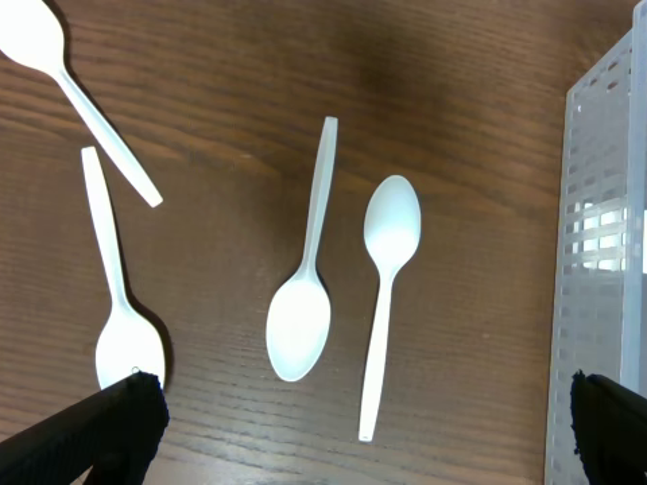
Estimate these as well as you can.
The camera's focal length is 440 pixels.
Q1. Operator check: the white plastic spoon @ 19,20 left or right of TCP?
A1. Left, judging by the image.

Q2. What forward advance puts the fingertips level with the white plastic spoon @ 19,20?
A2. I'd say 232 millimetres.

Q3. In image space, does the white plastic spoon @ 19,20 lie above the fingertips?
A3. Yes.

